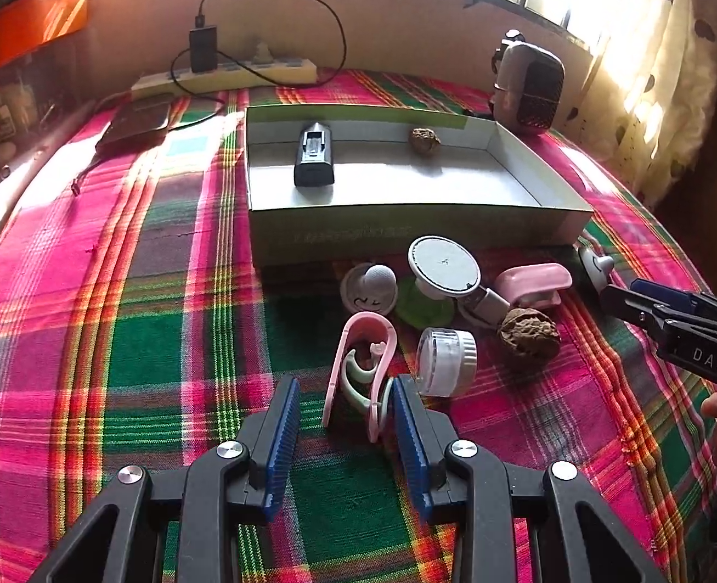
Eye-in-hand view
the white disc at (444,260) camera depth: 14.4cm
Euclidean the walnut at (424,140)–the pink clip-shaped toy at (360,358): 20.5cm
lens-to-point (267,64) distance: 38.2cm
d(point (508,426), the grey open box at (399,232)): 11.0cm
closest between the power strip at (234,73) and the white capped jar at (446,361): The white capped jar
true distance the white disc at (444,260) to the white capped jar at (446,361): 4.7cm
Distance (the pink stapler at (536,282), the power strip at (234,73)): 42.7cm
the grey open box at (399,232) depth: 17.5cm
